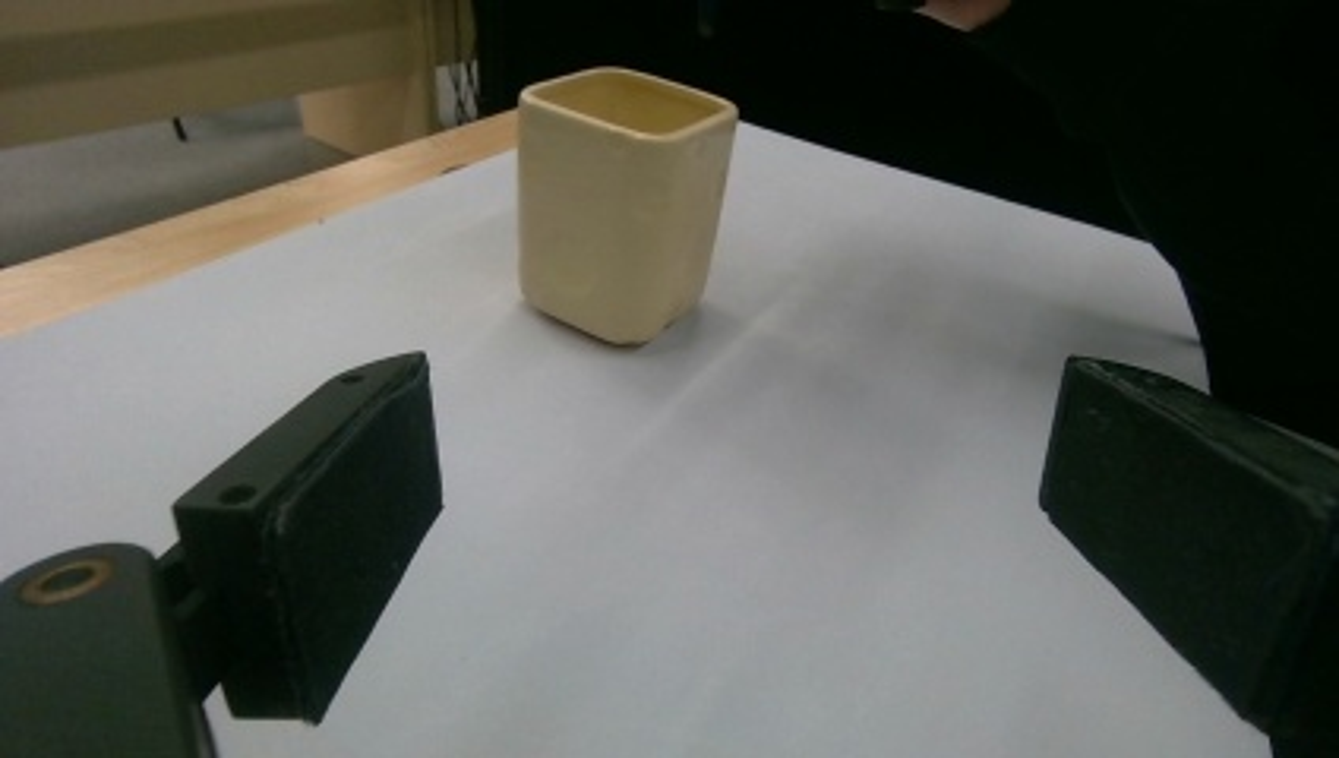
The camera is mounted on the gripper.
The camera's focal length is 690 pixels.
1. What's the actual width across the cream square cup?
The cream square cup is roughly 9.8 centimetres across.
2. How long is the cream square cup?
The longest visible dimension of the cream square cup is 13.8 centimetres.
